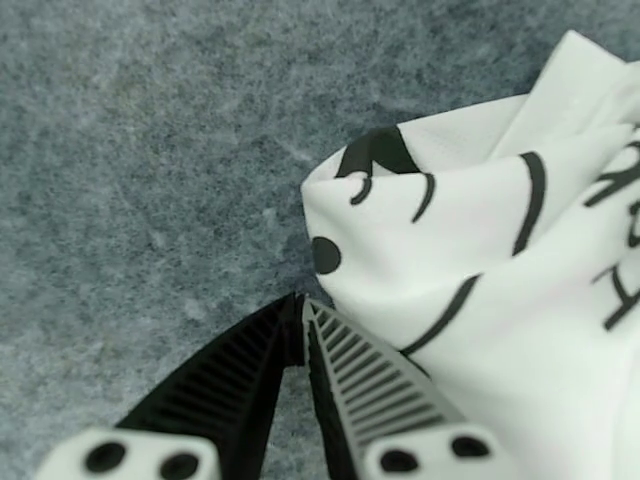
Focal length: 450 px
camera to point 511,117 distance pls
Write numbers in words.
twelve centimetres

Checking: how far is point 346,144 from my camera right now? Write numbers in words.
thirteen centimetres

please estimate depth for point 228,113
Write numbers in words.
twelve centimetres

